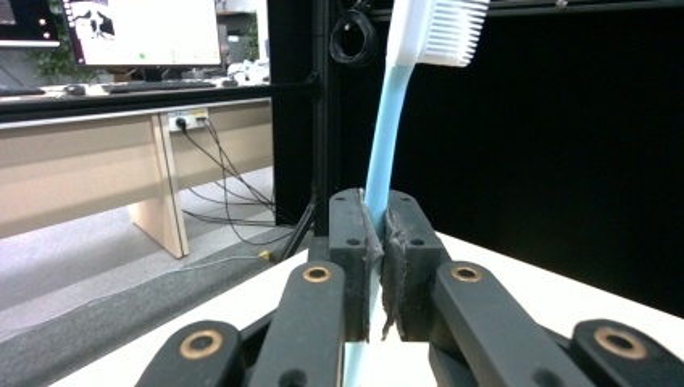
Does the photo show a blue toothbrush?
yep
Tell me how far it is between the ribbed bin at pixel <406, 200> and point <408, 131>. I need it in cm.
not found
the depth at point <478, 207>? I need it in cm.
106.8 centimeters
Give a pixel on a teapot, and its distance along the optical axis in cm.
not in frame
